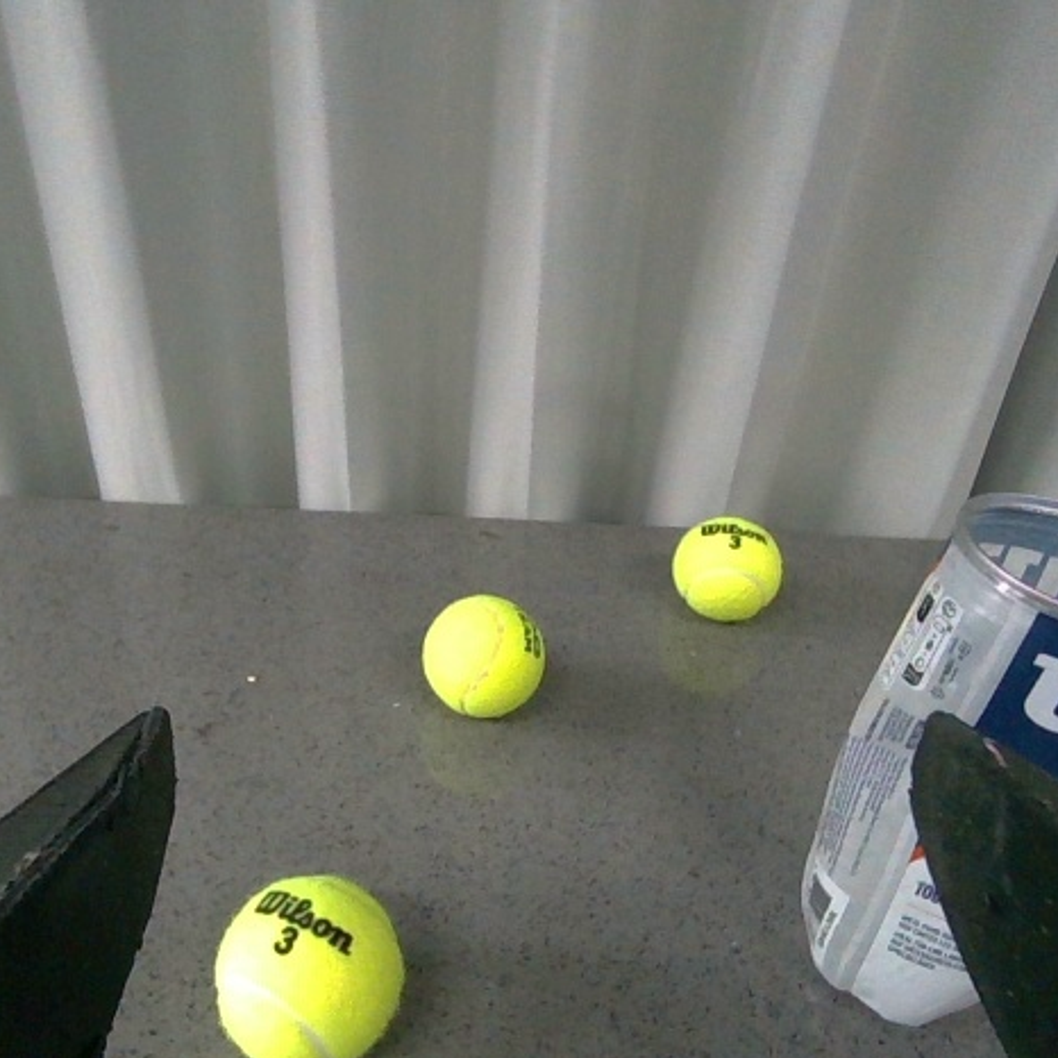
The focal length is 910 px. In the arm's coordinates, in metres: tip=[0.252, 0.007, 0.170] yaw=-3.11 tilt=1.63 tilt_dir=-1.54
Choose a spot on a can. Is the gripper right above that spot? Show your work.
Can: at (891, 791)
Going straight down, the gripper lands: below the picture
Error right in the picture: about 0.154 m
Error up in the picture: about 0.172 m
Picture right, in the arm's axes = (cos(yaw), sin(yaw)) = (cos(-3.11), sin(-3.11)) = (-1.000, -0.032)
Picture up, in the arm's axes = (-sin(yaw), cos(yaw)) = (0.032, -1.000)
Move = error right * picture right + error up * picture up = 0.154 * (-1.000, -0.032) + 0.172 * (0.032, -1.000) = (-0.148, -0.177) m
Goal = tip + move = (0.252, 0.007) + (-0.148, -0.177) = (0.104, -0.170) m
Length of the move = sqrt((-0.148)^2 + (-0.177)^2) = 0.231 m
Lined up (within 0.02 m)? 0.231 >= 0.02, so no
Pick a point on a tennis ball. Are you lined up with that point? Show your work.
Tennis ball: at (307, 975)
Going straight down, the gripper lands: below the picture
Error right in the picture: about -0.053 m
Error up in the picture: about 0.131 m
Picture right, in the arm's axes = (cos(yaw), sin(yaw)) = (cos(-3.11), sin(-3.11)) = (-1.000, -0.032)
Picture up, in the arm's axes = (-sin(yaw), cos(yaw)) = (0.032, -1.000)
Move = error right * picture right + error up * picture up = -0.053 * (-1.000, -0.032) + 0.131 * (0.032, -1.000) = (0.057, -0.129) m
Goal = tip + move = (0.252, 0.007) + (0.057, -0.129) = (0.309, -0.122) m
Length of the move = sqrt(0.057^2 + (-0.129)^2) = 0.141 m
Lined up (within 0.02 m)? 0.141 >= 0.02, so no
